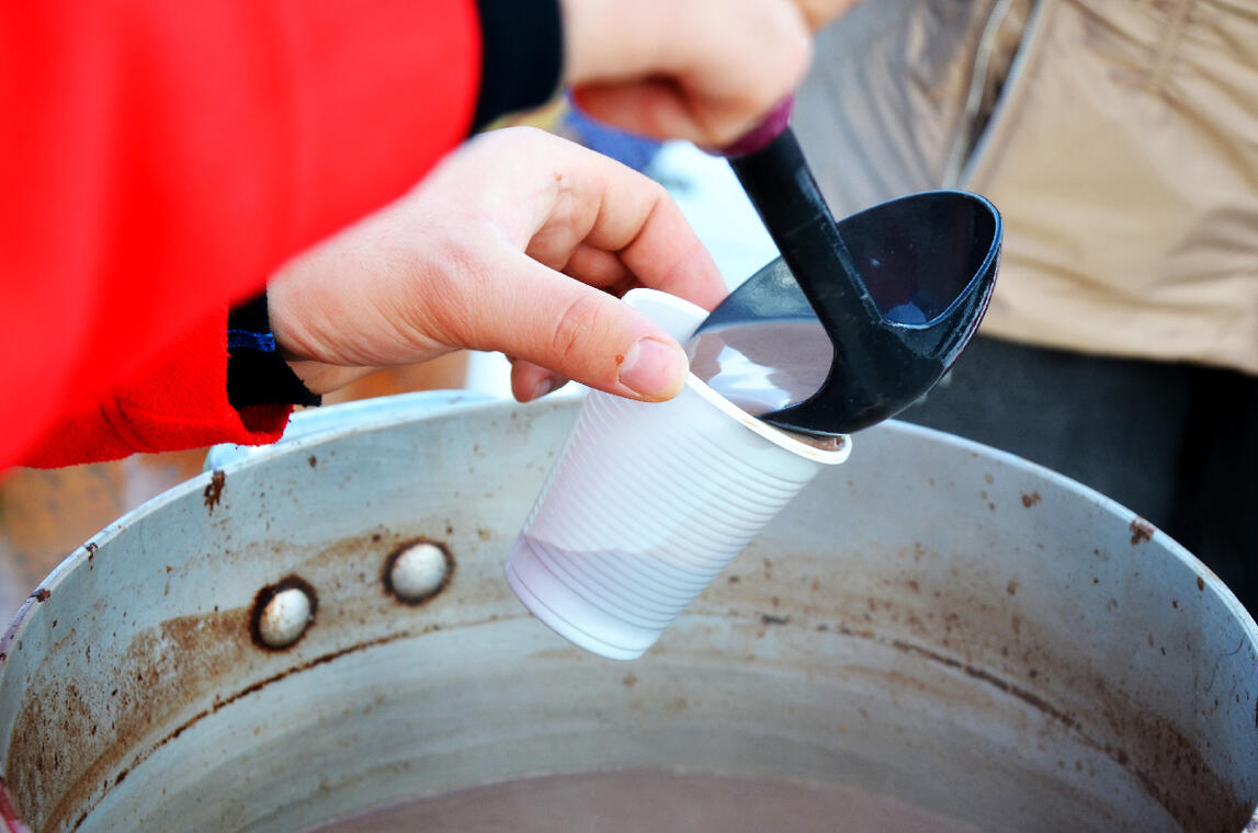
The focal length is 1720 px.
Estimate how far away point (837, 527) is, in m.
0.683
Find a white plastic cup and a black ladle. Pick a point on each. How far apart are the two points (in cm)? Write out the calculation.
White plastic cup: pixel (652, 505), depth: about 54.3 cm
Black ladle: pixel (862, 283), depth: about 49.7 cm
Offset across the image: about 9.0 cm
Depth offset = 54.3 - 49.7 = 4.6 cm
Distance = sqrt(offset across the image^2 + depth offset^2) = sqrt(9.0^2 + 4.6^2) = 10.1 cm
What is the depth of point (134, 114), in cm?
36.4
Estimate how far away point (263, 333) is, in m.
0.625
